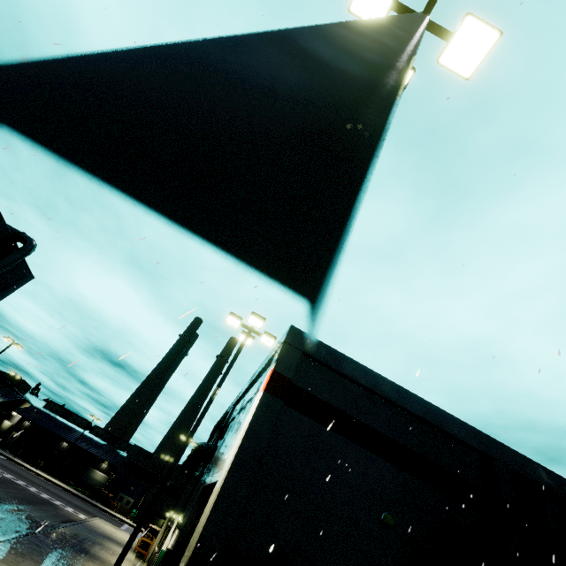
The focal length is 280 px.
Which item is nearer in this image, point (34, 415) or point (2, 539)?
point (2, 539)

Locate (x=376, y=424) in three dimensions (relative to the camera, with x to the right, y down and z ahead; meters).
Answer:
(4.07, 6.15, 12.34)

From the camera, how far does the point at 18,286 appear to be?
3070cm

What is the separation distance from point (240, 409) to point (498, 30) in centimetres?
1835

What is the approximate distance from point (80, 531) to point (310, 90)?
29.3 meters

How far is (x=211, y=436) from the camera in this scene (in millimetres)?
28641

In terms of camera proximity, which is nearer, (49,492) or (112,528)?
(112,528)

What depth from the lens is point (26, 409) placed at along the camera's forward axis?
59.1m

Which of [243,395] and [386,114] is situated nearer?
[386,114]

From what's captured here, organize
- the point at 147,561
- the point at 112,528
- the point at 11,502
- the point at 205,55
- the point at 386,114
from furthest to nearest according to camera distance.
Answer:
the point at 112,528 → the point at 147,561 → the point at 11,502 → the point at 386,114 → the point at 205,55

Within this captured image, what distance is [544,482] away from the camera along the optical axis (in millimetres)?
13211

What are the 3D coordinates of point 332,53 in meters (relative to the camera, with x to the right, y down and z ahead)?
(0.06, -0.29, 0.36)

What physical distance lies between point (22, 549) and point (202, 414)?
928cm

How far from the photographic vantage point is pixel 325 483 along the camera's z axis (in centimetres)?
1028

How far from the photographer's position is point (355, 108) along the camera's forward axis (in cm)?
26

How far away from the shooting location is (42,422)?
5794 cm

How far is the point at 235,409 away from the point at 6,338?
33.3m

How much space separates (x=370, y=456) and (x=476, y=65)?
1260cm

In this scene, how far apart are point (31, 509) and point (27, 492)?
844 centimetres

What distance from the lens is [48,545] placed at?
1320 centimetres

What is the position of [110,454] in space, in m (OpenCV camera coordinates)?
(-36.71, 36.34, 60.09)

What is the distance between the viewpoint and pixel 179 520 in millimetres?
16047

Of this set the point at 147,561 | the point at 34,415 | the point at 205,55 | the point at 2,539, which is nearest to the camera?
the point at 205,55
